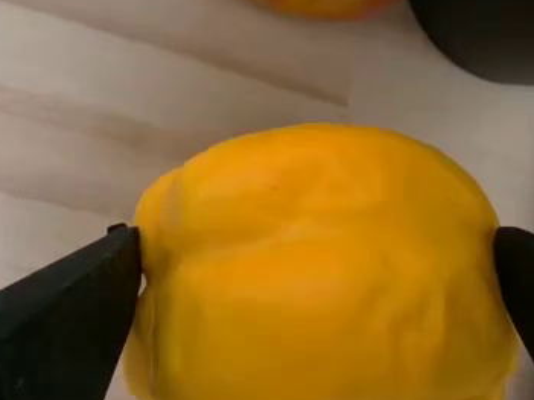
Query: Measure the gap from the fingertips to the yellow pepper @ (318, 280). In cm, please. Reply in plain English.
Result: Right now, the yellow pepper @ (318, 280) is 2.0 centimeters from the gripper tips.
